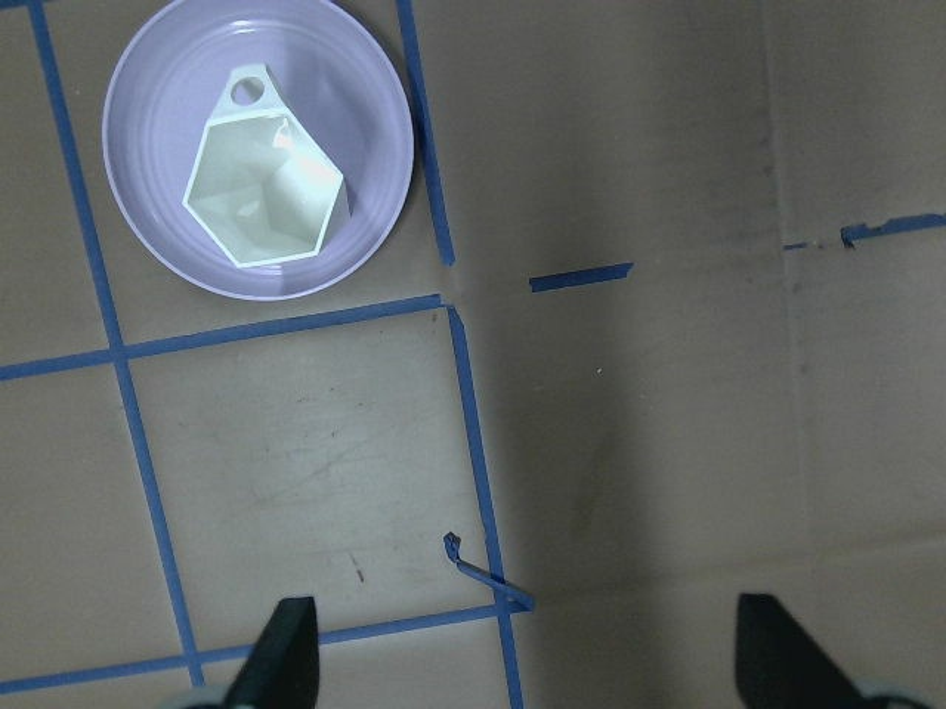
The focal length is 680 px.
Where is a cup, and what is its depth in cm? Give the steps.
Location: (268, 183)
Opposite edges: (212, 116), (310, 256)
Size in the image = sqrt((310 - 212)^2 + (256 - 116)^2) = 171 px
Actual size: about 10.4 cm
Distance from the camera = focal length * actual size / size in the image = 680 * 10.4 / 171 = 41.4 cm
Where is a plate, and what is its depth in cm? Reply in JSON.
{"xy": [370, 102], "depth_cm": 45.7}
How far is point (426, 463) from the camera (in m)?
0.503
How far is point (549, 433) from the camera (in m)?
0.502
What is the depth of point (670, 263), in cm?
48.5
